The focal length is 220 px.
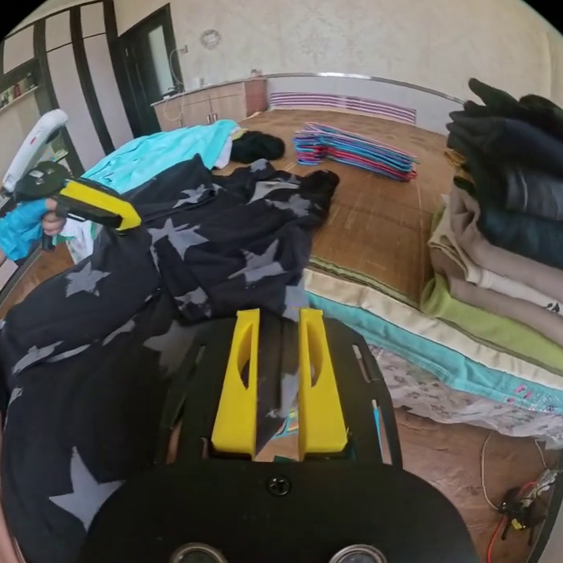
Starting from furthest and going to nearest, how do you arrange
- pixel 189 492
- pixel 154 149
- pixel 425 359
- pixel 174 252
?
pixel 154 149
pixel 174 252
pixel 425 359
pixel 189 492

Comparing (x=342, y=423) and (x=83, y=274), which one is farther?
(x=83, y=274)

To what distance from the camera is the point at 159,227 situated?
368 millimetres

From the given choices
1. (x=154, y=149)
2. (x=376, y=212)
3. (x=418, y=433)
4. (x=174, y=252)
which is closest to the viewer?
(x=174, y=252)

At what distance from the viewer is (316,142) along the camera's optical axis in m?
0.585

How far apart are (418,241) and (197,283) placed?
1.241ft

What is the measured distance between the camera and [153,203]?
40.4 centimetres

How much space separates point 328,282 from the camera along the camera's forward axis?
0.957ft

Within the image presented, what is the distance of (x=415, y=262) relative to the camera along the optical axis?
1.055 ft

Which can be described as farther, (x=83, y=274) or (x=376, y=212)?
(x=376, y=212)

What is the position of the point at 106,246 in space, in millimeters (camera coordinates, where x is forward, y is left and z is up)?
(347, 336, 78)

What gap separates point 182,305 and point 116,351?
0.099 meters

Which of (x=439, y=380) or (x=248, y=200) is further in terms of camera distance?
(x=248, y=200)

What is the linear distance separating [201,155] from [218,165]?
0.058 m

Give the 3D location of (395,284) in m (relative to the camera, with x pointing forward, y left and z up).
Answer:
(0.291, -0.162, -0.001)

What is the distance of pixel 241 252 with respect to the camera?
0.313 meters

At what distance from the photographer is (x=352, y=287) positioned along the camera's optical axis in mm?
285

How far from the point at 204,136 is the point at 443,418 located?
99.5 centimetres

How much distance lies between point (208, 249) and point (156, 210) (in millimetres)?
181

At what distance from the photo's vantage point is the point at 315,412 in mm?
62

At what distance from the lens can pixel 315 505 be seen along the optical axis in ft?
0.107

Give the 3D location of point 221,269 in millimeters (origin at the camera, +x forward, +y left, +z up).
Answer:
(295, 82, 17)

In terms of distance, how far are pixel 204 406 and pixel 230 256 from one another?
0.265m
